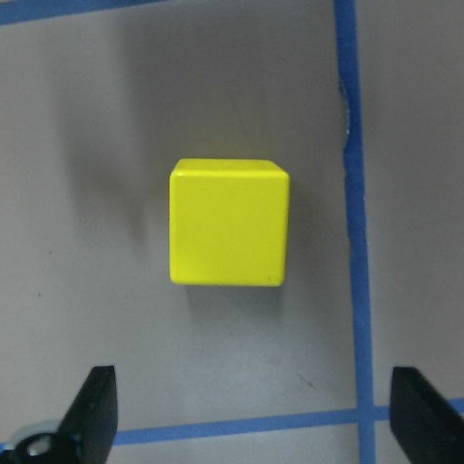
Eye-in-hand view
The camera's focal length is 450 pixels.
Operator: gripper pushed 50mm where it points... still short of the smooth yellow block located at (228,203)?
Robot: No
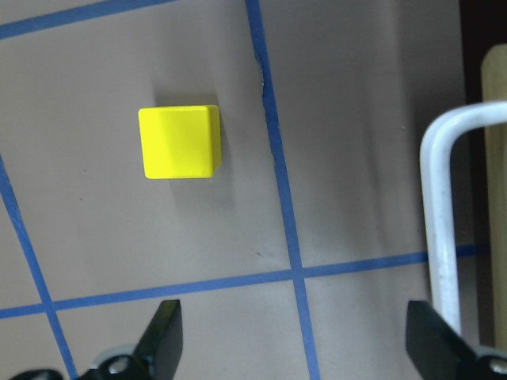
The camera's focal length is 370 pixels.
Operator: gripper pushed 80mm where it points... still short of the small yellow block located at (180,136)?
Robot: Yes
